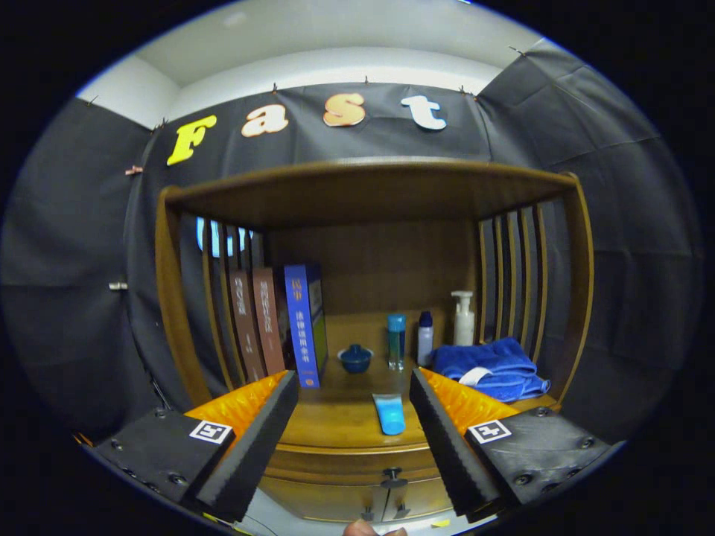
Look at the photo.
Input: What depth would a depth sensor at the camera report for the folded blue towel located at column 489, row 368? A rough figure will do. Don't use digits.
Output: thirty-one centimetres
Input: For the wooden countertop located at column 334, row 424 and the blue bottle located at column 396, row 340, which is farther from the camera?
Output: the blue bottle
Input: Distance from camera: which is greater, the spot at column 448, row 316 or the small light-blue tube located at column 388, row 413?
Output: the spot at column 448, row 316
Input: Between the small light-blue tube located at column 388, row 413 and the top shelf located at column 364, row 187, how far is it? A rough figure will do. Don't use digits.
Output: thirty-five centimetres
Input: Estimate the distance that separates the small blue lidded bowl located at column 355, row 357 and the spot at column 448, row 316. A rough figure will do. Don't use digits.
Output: twenty-six centimetres
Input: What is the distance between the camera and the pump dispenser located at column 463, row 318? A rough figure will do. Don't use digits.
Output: forty-eight centimetres
